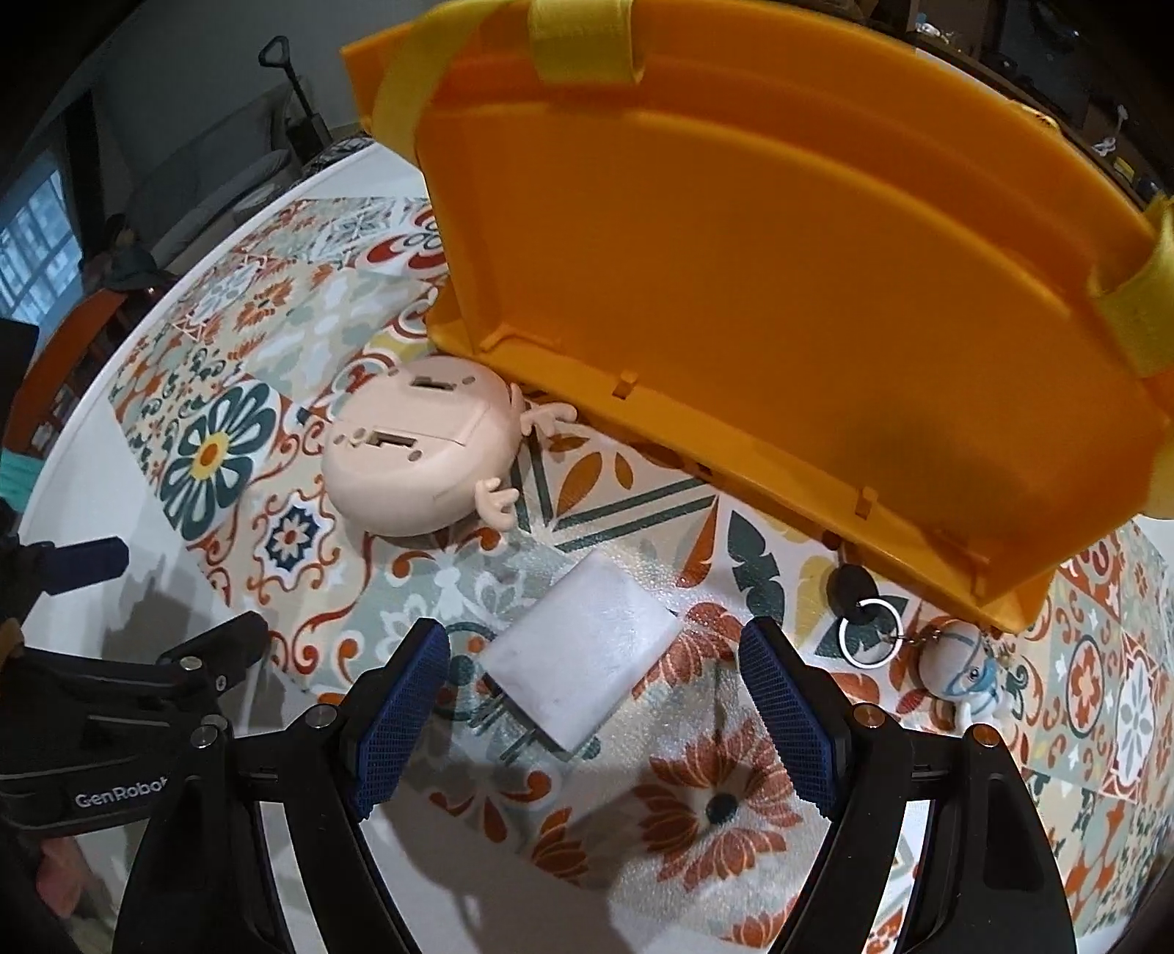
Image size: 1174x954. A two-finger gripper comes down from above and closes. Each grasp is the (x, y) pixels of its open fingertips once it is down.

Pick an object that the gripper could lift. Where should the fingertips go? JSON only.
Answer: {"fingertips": [[489, 743], [657, 554]]}

